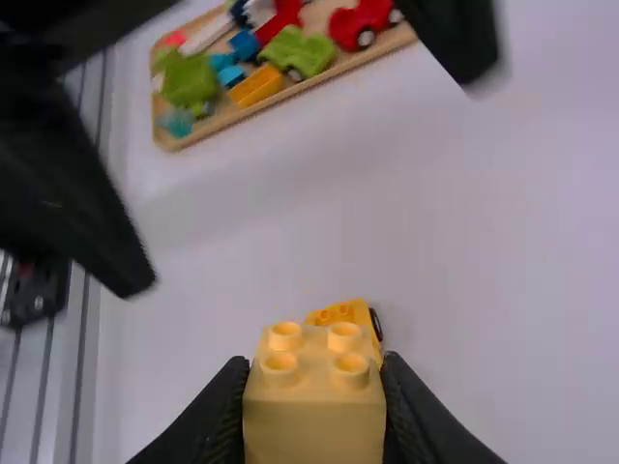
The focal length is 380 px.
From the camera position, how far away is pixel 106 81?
2.000ft

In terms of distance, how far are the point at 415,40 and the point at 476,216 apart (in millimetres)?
247

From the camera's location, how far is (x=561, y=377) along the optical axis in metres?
0.254

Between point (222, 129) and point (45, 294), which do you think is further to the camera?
point (222, 129)

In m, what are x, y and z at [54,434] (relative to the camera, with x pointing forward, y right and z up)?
(0.323, -0.220, -0.170)

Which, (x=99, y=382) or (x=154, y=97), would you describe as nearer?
(x=99, y=382)

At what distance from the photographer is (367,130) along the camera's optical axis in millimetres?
406

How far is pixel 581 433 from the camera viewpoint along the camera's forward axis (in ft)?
0.780

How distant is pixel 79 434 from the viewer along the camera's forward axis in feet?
1.106

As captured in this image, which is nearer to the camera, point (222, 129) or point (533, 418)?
point (533, 418)

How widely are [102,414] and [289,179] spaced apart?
0.952ft

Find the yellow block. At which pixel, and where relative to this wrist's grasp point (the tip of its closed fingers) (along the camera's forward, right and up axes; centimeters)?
(310, 416), offset (-1.2, -0.1, -0.5)

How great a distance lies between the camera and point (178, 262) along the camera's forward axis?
0.403 metres

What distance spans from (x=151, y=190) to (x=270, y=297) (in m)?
0.228

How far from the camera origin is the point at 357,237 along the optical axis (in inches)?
13.83

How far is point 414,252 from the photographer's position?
327 mm

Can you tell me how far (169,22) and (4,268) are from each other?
48.6cm

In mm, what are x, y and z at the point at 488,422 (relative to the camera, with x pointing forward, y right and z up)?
(255, 121, -127)
